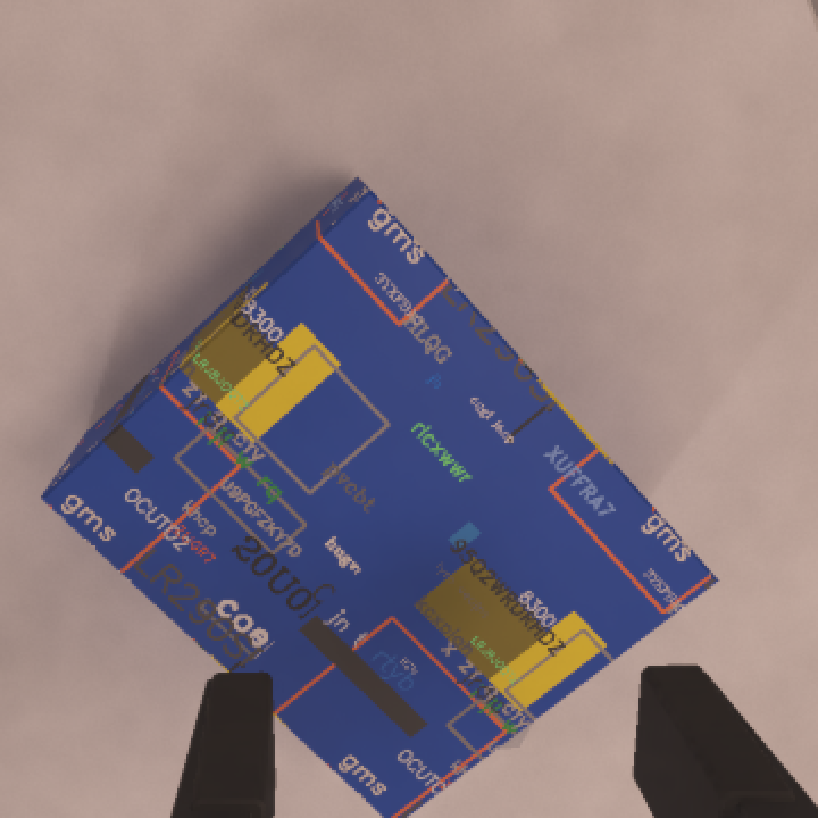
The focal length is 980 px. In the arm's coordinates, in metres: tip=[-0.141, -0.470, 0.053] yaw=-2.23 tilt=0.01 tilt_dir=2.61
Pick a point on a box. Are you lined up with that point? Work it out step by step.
Box: at (376, 510)
Spot straight below the gripper: (408, 542)
Gap right in the picture ≈ -0.008 m
Gap up in the picture ≈ 0.009 m
Picture right, in the arm's axes = (cos(yaw), sin(yaw)) = (cos(-2.23), sin(-2.23)) = (-0.612, -0.790)
Picture up, in the arm's axes = (-sin(yaw), cos(yaw)) = (0.790, -0.612)
Move = gap right · picture right + gap up · picture up = -0.008 · (-0.612, -0.790) + 0.009 · (0.790, -0.612) = (0.012, 0.001) m
Target = tip + move = (-0.141, -0.470) + (0.012, 0.001) = (-0.129, -0.469) m
Length of the move = √(0.012² + 0.001²) = 0.012 m
Lined up (within 0.02 m)? 0.012 < 0.02, so yes
